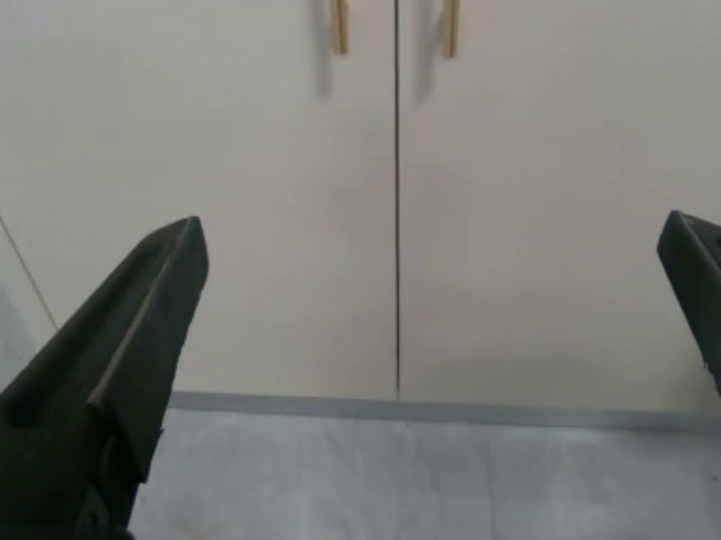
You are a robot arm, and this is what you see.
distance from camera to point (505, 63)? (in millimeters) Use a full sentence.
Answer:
From where the picture was taken, point (505, 63) is about 485 mm away.
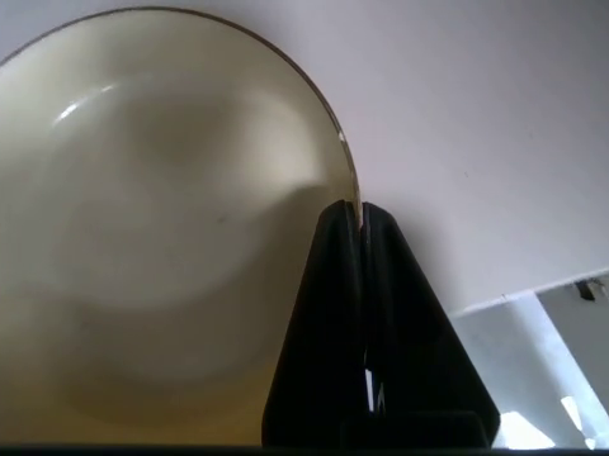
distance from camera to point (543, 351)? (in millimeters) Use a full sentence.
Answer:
From where the picture was taken, point (543, 351) is about 502 mm away.
